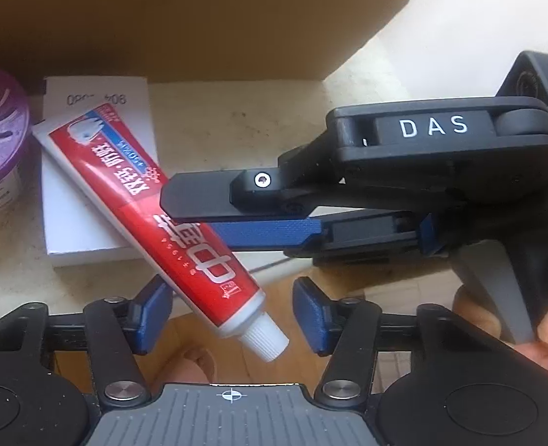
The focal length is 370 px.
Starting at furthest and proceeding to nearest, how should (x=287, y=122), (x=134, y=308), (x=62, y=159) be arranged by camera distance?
(x=287, y=122), (x=62, y=159), (x=134, y=308)

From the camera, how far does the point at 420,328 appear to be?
87 millimetres

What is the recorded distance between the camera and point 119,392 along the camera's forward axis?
0.197 ft

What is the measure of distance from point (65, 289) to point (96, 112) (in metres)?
0.092

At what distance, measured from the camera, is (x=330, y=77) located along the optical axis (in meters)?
0.324

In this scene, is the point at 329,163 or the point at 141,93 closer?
the point at 329,163

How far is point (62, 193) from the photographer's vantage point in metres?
0.144

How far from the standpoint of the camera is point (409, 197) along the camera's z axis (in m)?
0.108

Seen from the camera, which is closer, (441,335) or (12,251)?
(441,335)

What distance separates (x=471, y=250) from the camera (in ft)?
0.406

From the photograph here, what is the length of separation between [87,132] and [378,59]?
1.148ft

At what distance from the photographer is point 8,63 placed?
5.34 inches

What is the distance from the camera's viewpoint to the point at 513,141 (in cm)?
8.0

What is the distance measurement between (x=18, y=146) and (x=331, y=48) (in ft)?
0.746

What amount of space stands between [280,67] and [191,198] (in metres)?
0.184

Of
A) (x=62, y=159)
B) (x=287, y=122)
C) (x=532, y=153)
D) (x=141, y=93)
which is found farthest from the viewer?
(x=287, y=122)

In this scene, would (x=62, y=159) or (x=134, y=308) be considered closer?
(x=134, y=308)

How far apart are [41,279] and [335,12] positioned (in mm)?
237

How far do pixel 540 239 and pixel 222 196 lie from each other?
0.385 ft

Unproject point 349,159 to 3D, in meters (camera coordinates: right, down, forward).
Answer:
(0.018, -0.015, 0.084)

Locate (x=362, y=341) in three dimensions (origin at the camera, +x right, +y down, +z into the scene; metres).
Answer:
(0.022, 0.028, 0.083)

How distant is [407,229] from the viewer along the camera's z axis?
15.5 cm

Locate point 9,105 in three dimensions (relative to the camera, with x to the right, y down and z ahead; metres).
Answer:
(-0.115, -0.050, 0.122)
